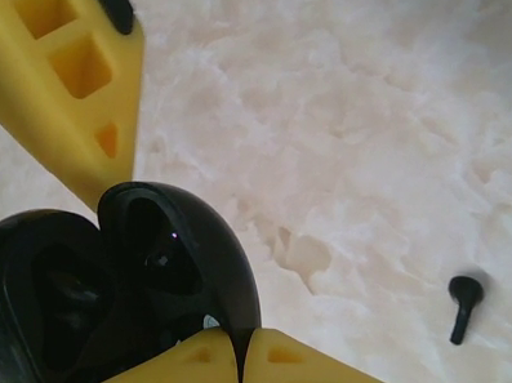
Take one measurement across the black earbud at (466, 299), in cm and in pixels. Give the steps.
True span ~ 2.5 cm
Edges: (466, 276), (466, 330)
Span in the image = 330 - 276 = 54 px
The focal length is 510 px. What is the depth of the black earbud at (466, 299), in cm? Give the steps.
Distance = focal length * true span / span in the image = 510 * 2.5 / 54 = 23.6 cm
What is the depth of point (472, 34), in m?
0.287
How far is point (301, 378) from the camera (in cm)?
7.2
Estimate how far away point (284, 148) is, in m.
0.329
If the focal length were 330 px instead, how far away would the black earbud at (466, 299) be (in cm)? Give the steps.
Distance = focal length * true span / span in the image = 330 * 2.5 / 54 = 15.3 cm
